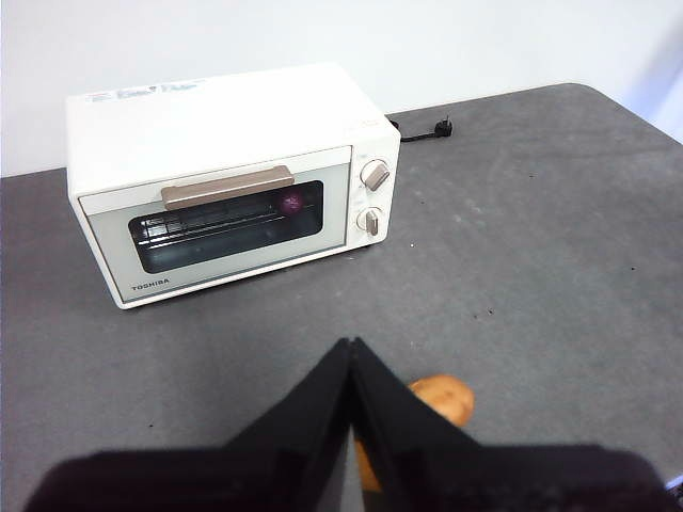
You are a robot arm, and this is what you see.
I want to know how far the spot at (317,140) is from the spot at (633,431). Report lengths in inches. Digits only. 18.9
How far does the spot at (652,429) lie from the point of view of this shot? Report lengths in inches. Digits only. 21.4
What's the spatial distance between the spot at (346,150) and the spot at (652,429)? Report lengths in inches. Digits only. 18.3
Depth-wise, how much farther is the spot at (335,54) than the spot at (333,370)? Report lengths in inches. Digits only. 30.9
